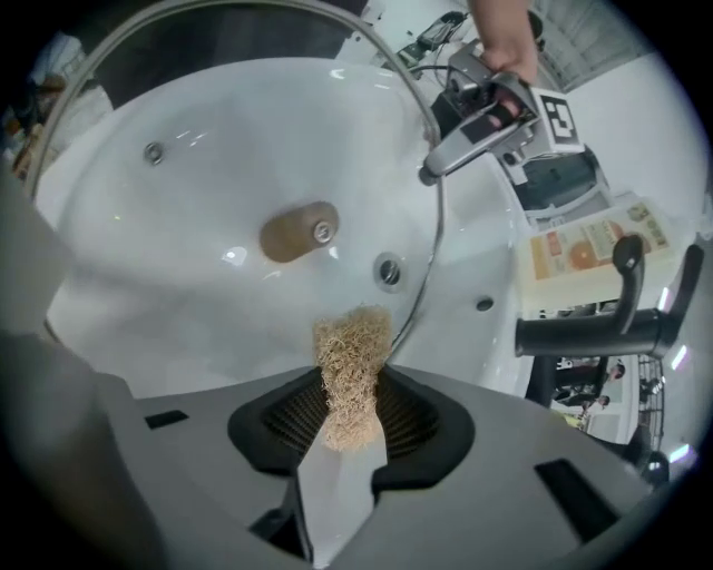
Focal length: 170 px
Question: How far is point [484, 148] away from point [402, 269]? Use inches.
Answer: 7.0 in

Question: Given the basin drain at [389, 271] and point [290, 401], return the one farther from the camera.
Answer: the basin drain at [389, 271]

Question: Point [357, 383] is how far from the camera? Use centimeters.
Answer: 9.1 cm

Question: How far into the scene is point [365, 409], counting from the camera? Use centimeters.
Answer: 9.6 cm

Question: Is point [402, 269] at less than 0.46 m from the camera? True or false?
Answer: true

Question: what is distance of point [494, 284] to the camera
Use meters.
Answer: 0.179 m

